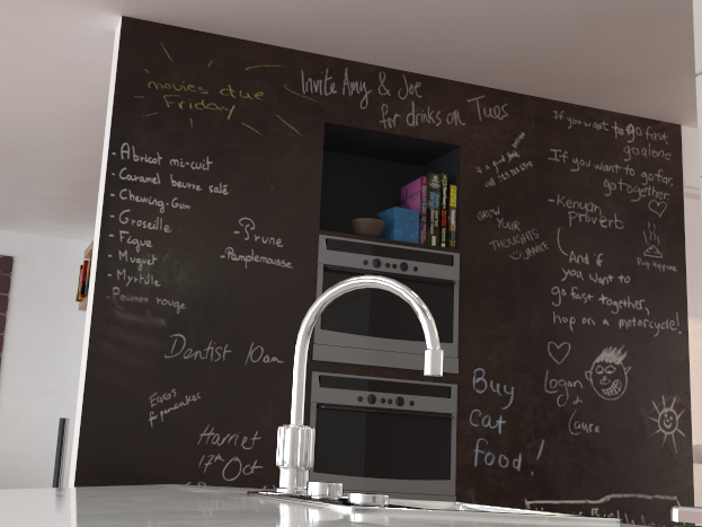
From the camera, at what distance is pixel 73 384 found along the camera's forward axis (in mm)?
7119

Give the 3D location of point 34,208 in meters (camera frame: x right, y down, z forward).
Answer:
(-2.07, -0.36, 6.41)

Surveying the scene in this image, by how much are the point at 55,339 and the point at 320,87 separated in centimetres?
407

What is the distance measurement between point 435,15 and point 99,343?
5.27ft

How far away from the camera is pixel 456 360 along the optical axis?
3.82 metres

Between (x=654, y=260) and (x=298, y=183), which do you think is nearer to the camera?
(x=298, y=183)

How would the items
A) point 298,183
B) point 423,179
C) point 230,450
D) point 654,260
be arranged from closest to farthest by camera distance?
point 230,450 < point 298,183 < point 423,179 < point 654,260

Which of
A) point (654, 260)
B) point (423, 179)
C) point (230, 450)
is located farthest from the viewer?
point (654, 260)

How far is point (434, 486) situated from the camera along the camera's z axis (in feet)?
12.1

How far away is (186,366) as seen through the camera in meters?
3.42

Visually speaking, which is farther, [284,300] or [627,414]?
[627,414]

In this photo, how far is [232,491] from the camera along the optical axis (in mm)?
2011

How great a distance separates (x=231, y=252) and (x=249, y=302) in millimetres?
192

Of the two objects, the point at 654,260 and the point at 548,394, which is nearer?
the point at 548,394

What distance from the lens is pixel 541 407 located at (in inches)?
155

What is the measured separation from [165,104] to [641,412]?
2241 millimetres

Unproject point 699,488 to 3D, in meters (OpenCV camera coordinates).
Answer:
(1.44, 0.93, 4.28)

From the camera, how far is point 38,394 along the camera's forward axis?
7.01 m

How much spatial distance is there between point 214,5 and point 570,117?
1628 millimetres

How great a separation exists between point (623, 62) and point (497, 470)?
1.60 metres

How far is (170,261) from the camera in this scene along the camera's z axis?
346cm

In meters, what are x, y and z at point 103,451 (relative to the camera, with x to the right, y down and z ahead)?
(-0.81, 0.62, 3.26)

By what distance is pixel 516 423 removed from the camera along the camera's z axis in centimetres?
388
